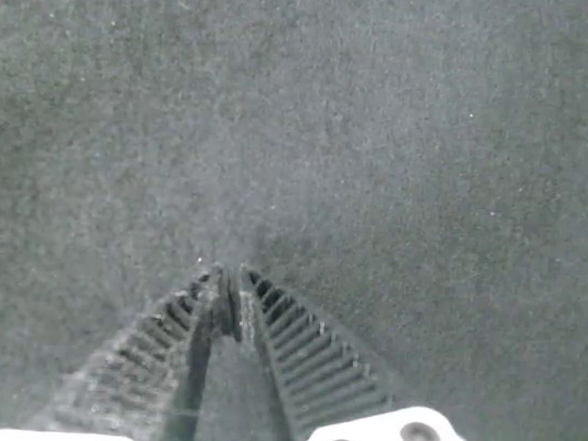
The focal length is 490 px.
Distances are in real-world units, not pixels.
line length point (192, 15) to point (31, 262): 8.2 cm
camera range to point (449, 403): 14.3 cm
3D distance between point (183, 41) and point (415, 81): 6.7 cm
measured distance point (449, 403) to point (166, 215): 9.6 cm
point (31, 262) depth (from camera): 13.4 cm
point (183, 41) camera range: 13.7 cm
